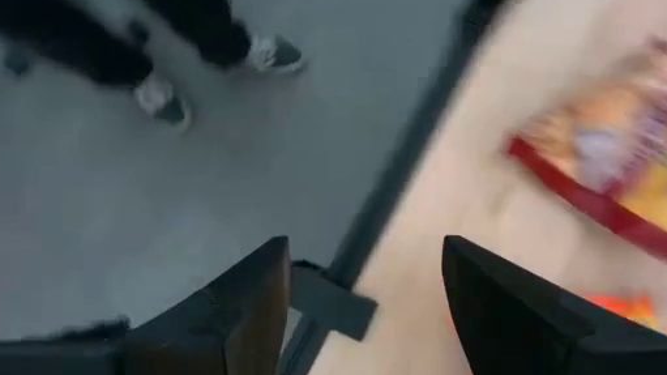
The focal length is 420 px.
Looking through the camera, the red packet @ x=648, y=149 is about 8.5 in away.
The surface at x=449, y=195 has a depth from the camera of 10.5 in.
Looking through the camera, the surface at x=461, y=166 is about 10.5 in away.
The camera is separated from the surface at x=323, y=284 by 10.3 in.
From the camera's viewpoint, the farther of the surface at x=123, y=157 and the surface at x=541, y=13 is the surface at x=123, y=157.
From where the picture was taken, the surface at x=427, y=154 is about 10.7 in away.
